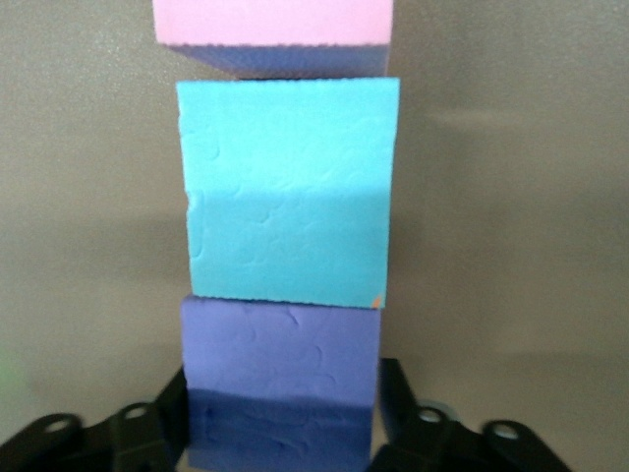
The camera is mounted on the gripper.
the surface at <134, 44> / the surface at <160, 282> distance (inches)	4
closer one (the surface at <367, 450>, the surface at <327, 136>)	surface at <327, 136>
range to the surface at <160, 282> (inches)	7
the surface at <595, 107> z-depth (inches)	5
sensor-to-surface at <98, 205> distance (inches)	7
